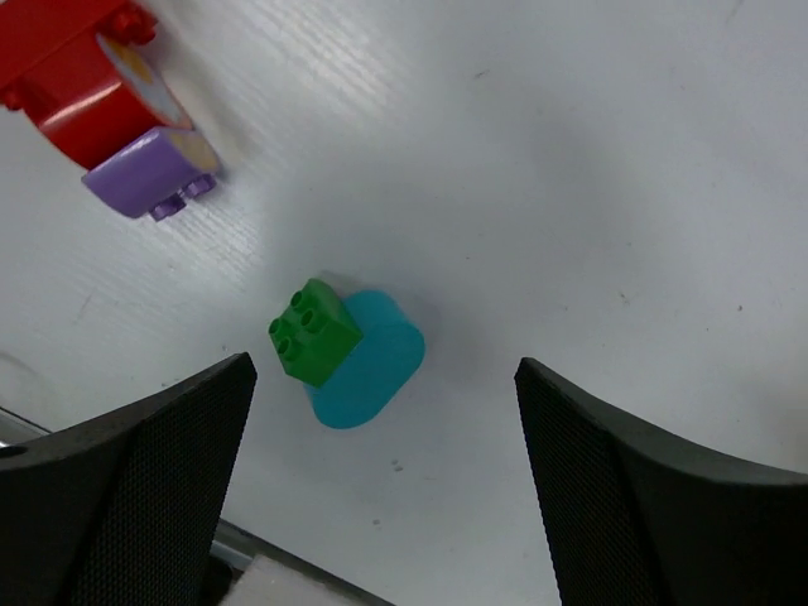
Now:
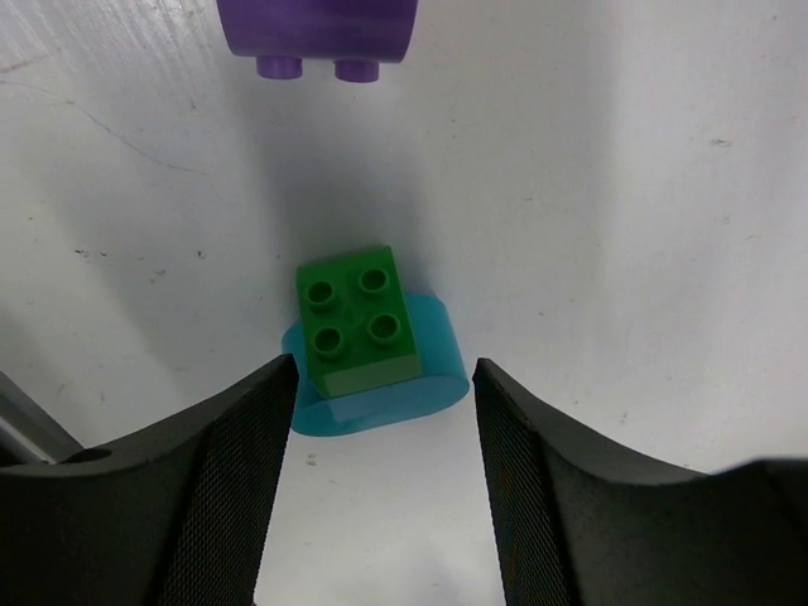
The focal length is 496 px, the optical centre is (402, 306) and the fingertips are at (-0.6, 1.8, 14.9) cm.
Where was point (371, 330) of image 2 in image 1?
[301, 324]
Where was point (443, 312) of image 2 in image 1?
[383, 296]
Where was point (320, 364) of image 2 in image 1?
[289, 363]
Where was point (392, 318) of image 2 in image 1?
[310, 310]
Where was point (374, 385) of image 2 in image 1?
[337, 358]
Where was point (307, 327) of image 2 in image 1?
[278, 344]
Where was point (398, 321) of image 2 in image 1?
[313, 309]
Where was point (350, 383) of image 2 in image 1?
[318, 366]
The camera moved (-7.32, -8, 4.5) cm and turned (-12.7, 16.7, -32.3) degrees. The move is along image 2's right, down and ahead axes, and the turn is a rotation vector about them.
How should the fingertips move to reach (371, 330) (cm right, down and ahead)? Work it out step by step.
Match in image 1: (301, 324)
Lens distortion: small
With the camera's turn undone = (301, 324) rotated by (12.7, -16.7, 32.3) degrees = (178, 104)
Disparity in y = 104 - 330 = -226 px
Pixels from centre = 104 - 306 = -202 px
Depth = (focal length · move down - pixels from centre · move ahead) / disparity = (496 · (-8) - (-202) · 4.5) / (-226) = (-3968 - (-909)) / (-226) = -3059 / (-226) = 13.5 cm
Right of the camera = (x - centre x) · depth / focal length = (371 - 402) · 13.5 / 496 = -0.8 cm
Down from the camera = (y - centre y) · depth / focal length = (330 - 306) · 13.5 / 496 = 0.7 cm
From the fingertips = (right, down, depth) - fingertips = (-0.8, 0.7, 13.5) - (-0.6, 1.8, 14.9) = (-0.2, -1.1, -1.4) cm
Would the fingertips close on that exact spot? no
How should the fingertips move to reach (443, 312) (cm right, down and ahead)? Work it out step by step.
Match in image 1: (383, 296)
Lens distortion: small
With the camera's turn undone = (383, 296) rotated by (12.7, -16.7, 32.3) degrees = (278, 134)
Disparity in y = 134 - 312 = -178 px
Pixels from centre = 134 - 306 = -172 px
Depth = (focal length · move down - pixels from centre · move ahead) / disparity = (496 · (-8) - (-172) · 4.5) / (-178) = (-3968 - (-774)) / (-178) = -3194 / (-178) = 17.9 cm
Right of the camera = (x - centre x) · depth / focal length = (443 - 402) · 17.9 / 496 = 1.5 cm
Down from the camera = (y - centre y) · depth / focal length = (312 - 306) · 17.9 / 496 = 0.2 cm
From the fingertips = (right, down, depth) - fingertips = (1.5, 0.2, 17.9) - (-0.6, 1.8, 14.9) = (2.1, -1.6, 3.0) cm
Would the fingertips close on that exact spot? no
